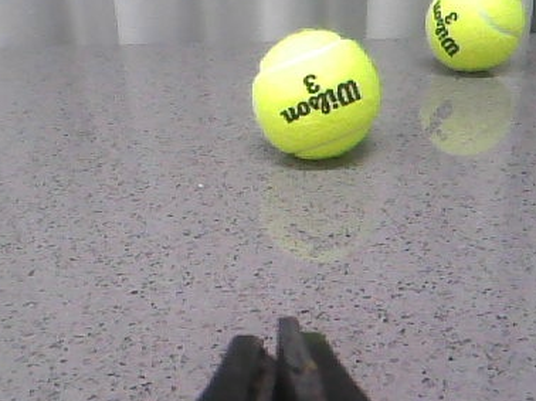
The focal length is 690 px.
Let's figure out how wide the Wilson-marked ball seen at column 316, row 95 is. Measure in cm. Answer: It's about 7 centimeters across.
